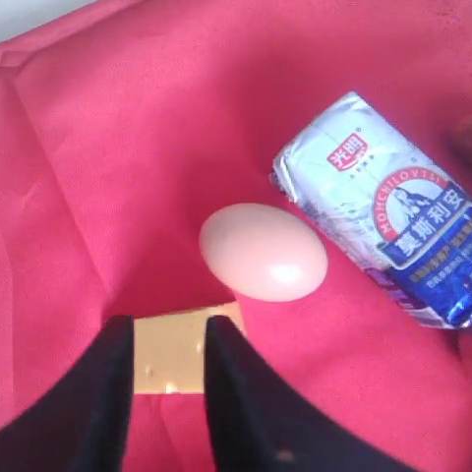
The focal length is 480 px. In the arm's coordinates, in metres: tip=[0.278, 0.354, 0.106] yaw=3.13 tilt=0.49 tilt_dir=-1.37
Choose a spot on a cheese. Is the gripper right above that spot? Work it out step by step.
Cheese: at (171, 357)
Where the gripper would land: (188, 320)
Offset right in the picture ≈ -0.008 m
Offset up in the picture ≈ -0.017 m
Picture right, in the arm's axes = (cos(yaw), sin(yaw)) = (cos(3.13), sin(3.13)) = (-1.000, 0.012)
Picture up, in the arm's axes = (-sin(yaw), cos(yaw)) = (-0.012, -1.000)
Move = offset right * picture right + offset up * picture up = -0.008 * (-1.000, 0.012) + (-0.017) * (-0.012, -1.000) = (0.008, 0.017) m
Goal = tip + move = (0.278, 0.354) + (0.008, 0.017) = (0.286, 0.371) m
Length of the move = sqrt(0.008^2 + 0.017^2) = 0.019 m
Lined up (within 0.02 m)? 0.019 < 0.02, so yes
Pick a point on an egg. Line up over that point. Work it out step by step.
Egg: at (263, 251)
Where the gripper would land: (188, 320)
Offset right in the picture ≈ 0.032 m
Offset up in the picture ≈ 0.030 m
Picture right, in the arm's axes = (cos(yaw), sin(yaw)) = (cos(3.13), sin(3.13)) = (-1.000, 0.012)
Picture up, in the arm's axes = (-sin(yaw), cos(yaw)) = (-0.012, -1.000)
Move = offset right * picture right + offset up * picture up = 0.032 * (-1.000, 0.012) + 0.030 * (-0.012, -1.000) = (-0.032, -0.030) m
Goal = tip + move = (0.278, 0.354) + (-0.032, -0.030) = (0.246, 0.324) m
Length of the move = sqrt((-0.032)^2 + (-0.030)^2) = 0.044 m
Lined up to begin with (within 0.02 m)? 0.044 >= 0.02, so no
